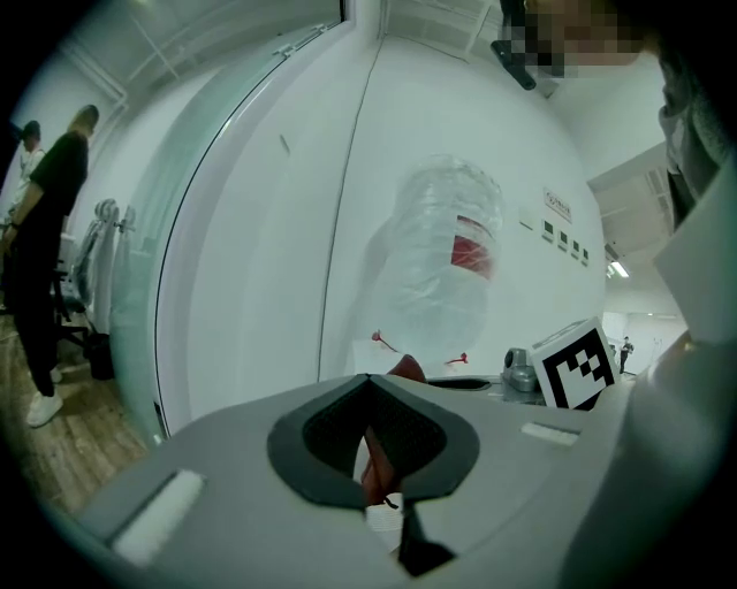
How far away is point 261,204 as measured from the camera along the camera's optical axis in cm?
47.1

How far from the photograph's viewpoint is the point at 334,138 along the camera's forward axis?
1.704 ft

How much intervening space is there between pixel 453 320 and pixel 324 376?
0.42m

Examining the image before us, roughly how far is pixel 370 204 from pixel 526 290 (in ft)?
2.22

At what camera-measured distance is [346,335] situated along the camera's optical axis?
51.3 centimetres

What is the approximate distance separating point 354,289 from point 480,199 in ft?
1.29

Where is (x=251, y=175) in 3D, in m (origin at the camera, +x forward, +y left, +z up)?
(0.383, 0.328, 0.330)

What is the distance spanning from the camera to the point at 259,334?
504 millimetres

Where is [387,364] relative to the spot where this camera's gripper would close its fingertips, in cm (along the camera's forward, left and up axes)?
(19.8, -2.9, -8.1)

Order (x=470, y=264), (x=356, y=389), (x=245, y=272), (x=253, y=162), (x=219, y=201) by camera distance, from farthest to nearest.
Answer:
(x=245, y=272) → (x=253, y=162) → (x=219, y=201) → (x=470, y=264) → (x=356, y=389)

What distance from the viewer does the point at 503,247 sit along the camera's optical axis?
0.54m

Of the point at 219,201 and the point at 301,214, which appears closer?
the point at 219,201

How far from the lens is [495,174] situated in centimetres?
54.7

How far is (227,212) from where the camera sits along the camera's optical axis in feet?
1.16

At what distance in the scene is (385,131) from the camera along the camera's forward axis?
0.53 m

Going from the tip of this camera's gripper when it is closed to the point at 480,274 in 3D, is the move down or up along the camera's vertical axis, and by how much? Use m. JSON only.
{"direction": "up", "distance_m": 0.086}

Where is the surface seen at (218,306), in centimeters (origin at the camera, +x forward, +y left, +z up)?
(39.9, 41.9, -4.1)

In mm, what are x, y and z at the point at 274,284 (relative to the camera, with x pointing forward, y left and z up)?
(507, 291, 22)

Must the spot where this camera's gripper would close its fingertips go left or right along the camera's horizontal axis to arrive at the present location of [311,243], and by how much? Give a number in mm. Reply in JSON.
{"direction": "left", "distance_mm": 181}

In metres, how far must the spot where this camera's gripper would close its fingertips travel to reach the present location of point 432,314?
0.21

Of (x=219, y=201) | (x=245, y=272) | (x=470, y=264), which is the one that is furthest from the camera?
(x=245, y=272)

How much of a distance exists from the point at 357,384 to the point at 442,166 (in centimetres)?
40.5

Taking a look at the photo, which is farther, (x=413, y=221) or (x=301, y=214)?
(x=301, y=214)

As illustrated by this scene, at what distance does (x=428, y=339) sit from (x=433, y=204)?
25.9 cm

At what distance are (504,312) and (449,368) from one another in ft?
1.31

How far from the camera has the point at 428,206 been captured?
1.002 feet

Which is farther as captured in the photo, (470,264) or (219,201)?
(219,201)
